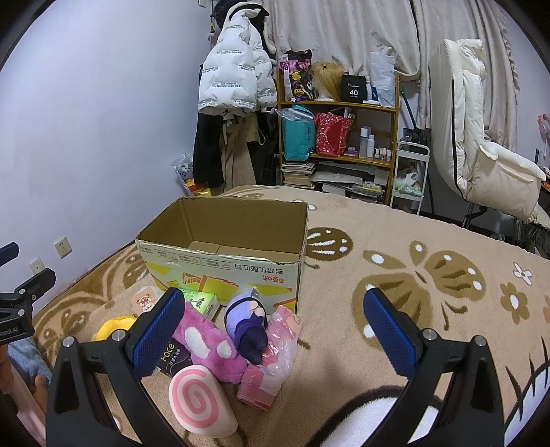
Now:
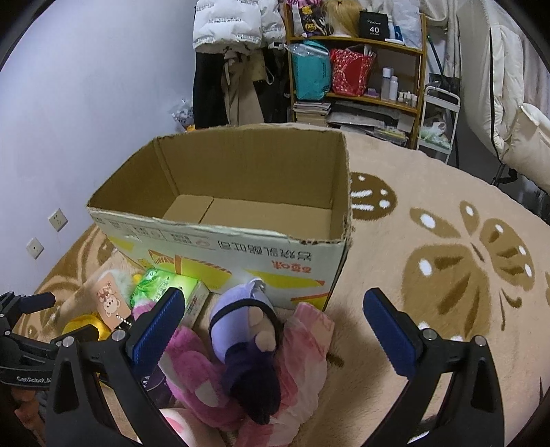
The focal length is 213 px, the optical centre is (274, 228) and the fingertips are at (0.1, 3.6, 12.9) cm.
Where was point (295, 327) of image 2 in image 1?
[276, 317]
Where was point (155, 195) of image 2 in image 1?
[178, 238]
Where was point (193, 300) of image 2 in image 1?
[210, 307]
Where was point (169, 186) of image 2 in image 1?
[187, 234]
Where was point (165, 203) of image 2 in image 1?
[185, 244]
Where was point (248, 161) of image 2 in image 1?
[246, 220]
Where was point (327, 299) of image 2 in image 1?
[296, 304]
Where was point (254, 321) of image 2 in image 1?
[253, 307]
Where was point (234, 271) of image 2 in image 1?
[240, 284]
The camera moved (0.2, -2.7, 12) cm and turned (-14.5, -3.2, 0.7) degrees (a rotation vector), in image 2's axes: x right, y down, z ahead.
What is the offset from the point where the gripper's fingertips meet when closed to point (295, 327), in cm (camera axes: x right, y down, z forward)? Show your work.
Same point in image 1: (276, 317)
Lens distortion: small
With the camera's turn undone = (276, 317) rotated by (14.5, 3.2, -0.7) degrees = (288, 259)
Shift in y = 259 - 327 = -68 px
Pixels from centre = 259 - 228 = 31 px
Depth = (focal length · move down - pixels from centre · move ahead) / shift = (213 · (-2.7) - 31 · 12) / (-68) = (-575.1 - 372) / (-68) = -947.1 / (-68) = 13.9 cm
Right of the camera ≈ 1.5 cm
Down from the camera ≈ 7.0 cm
Offset = (right, down, depth) - fingertips = (1.5, 7.0, 13.9) - (0.1, 3.6, 12.9) = (1.4, 3.4, 1.0) cm
Between the fingers? no
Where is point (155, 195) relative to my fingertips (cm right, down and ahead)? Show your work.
Same point in image 1: (178, 238)
Lens distortion: too large to triangulate
Depth ≈ 26.3 cm
Right of the camera ≈ -16.7 cm
Down from the camera ≈ -4.6 cm
Offset = (right, down, depth) - fingertips = (-16.7, -4.6, 26.3) - (0.1, 3.6, 12.9) = (-16.8, -8.2, 13.4) cm
Between the fingers? no
